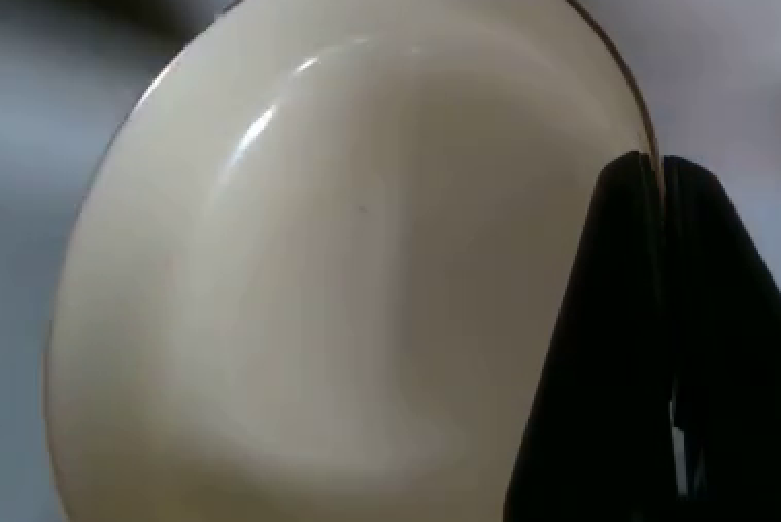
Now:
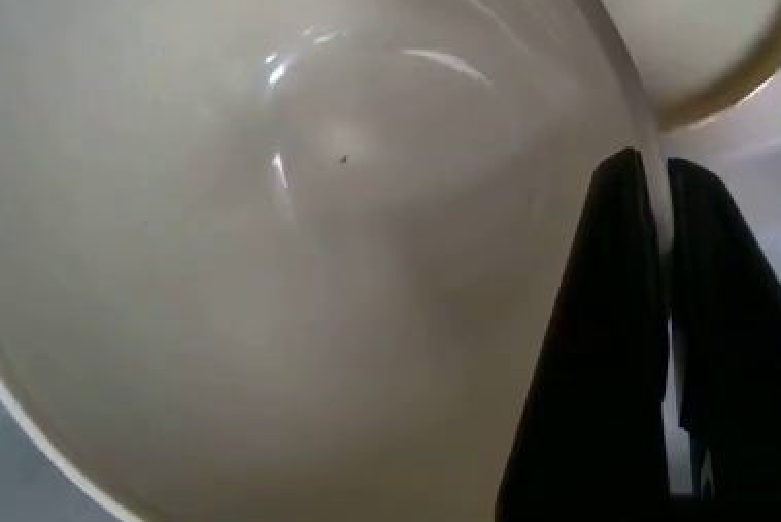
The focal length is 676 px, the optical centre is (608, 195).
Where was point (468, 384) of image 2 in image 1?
[439, 197]
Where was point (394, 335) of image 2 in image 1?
[373, 136]
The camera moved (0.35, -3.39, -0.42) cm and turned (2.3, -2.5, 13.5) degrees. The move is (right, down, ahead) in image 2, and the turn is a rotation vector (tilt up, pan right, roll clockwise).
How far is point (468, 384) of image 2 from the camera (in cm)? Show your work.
In image 1: (439, 197)
Lens distortion: small
With the camera's turn undone = (439, 197) rotated by (-2.3, 2.5, -13.5) degrees = (478, 259)
Disparity in y = 259 − 384 = -125 px
Pixels from centre = 259 − 195 = 64 px
Depth = (focal length × move down − pixels from centre × move ahead) / disparity = (676 × (-3.39) − 64 × (-0.42)) / (-125) = (-2291.64 − (-26.88)) / (-125) = -2264.76 / (-125) = 18.1 cm
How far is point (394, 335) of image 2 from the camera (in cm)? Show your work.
In image 1: (373, 136)
Lens distortion: small
With the camera's turn undone = (373, 136) rotated by (-2.3, 2.5, -13.5) degrees = (402, 216)
Disparity in y = 216 − 335 = -119 px
Pixels from centre = 216 − 195 = 21 px
Depth = (focal length × move down − pixels from centre × move ahead) / disparity = (676 × (-3.39) − 21 × (-0.42)) / (-119) = (-2291.64 − (-8.82)) / (-119) = -2282.82 / (-119) = 19.2 cm
